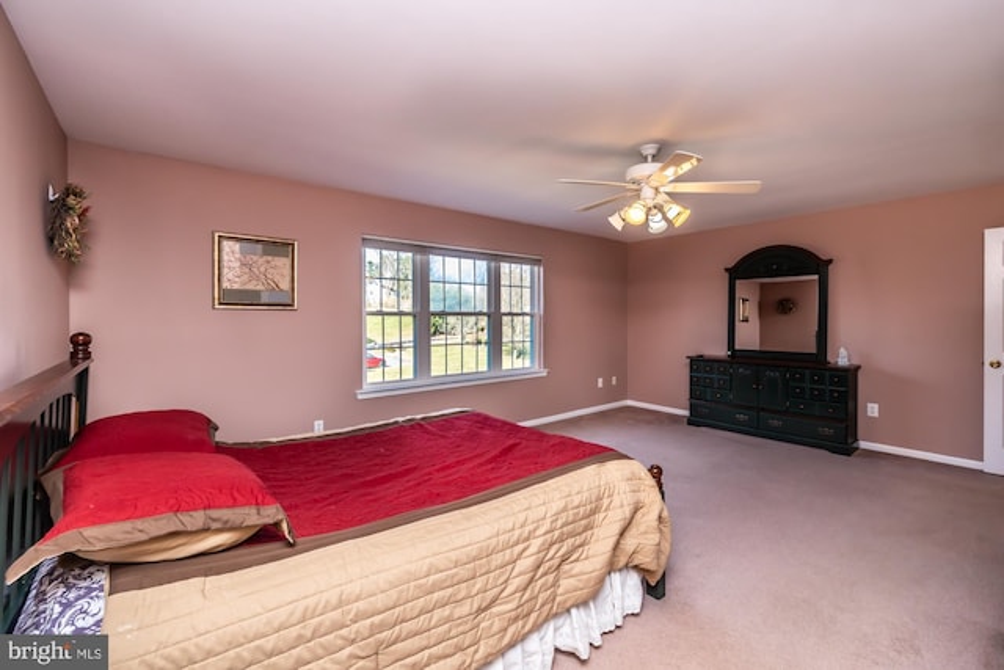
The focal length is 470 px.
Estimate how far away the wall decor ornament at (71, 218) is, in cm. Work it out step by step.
Opposite edges: (71, 182), (68, 262)
Physical size ~ 38.7 cm
Size in pixels = sqrt((71 - 68)**2 + (262 - 182)**2) = 80 px
Depth = focal length * physical size / size in pixels = 470 * 38.7 / 80 = 227.4 cm
